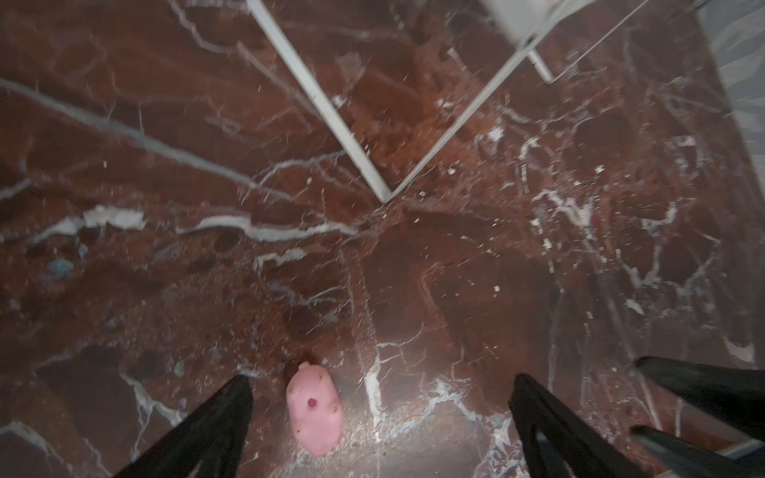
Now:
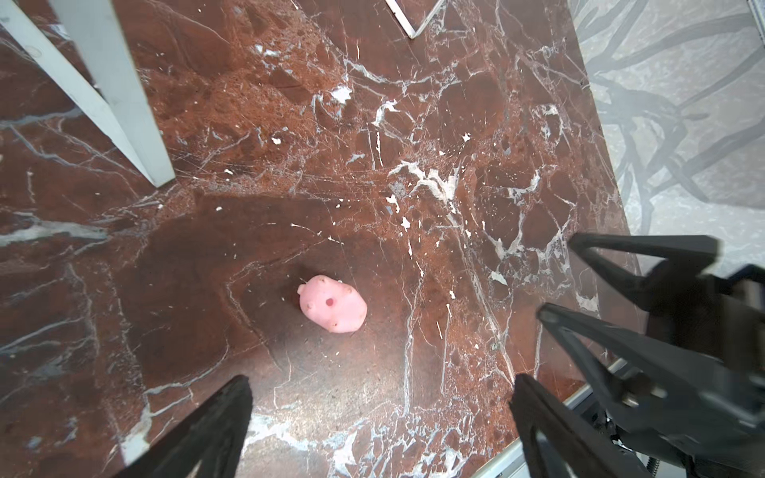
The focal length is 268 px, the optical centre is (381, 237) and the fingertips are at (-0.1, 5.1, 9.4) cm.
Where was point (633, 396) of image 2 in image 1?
out of view
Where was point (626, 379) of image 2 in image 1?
out of view
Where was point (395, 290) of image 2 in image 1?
[540, 302]
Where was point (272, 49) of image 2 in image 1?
[448, 102]
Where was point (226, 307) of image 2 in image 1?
[421, 293]
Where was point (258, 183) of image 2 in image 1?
[440, 203]
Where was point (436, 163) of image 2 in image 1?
[573, 192]
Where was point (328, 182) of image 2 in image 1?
[487, 205]
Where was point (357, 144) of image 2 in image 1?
[507, 174]
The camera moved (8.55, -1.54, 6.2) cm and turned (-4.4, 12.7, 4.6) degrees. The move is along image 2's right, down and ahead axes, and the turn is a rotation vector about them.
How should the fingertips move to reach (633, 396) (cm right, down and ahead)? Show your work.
In image 1: out of view, so can't triangulate
Estimated depth ~ 15.8 cm
Right of the camera ~ 14.9 cm
Down from the camera ~ 8.7 cm
From the fingertips = (right, down, depth) - fingertips = (14.9, 8.7, 15.8) - (-0.1, 5.1, 9.4) = (15.0, 3.6, 6.4) cm
Would closing now pinch that exact spot? no
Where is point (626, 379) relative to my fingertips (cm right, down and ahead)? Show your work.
In image 1: out of view, so can't triangulate
Estimated depth ~ 16.7 cm
Right of the camera ~ 15.3 cm
Down from the camera ~ 8.3 cm
From the fingertips = (right, down, depth) - fingertips = (15.3, 8.3, 16.7) - (-0.1, 5.1, 9.4) = (15.4, 3.2, 7.3) cm
Would closing now pinch that exact spot? no
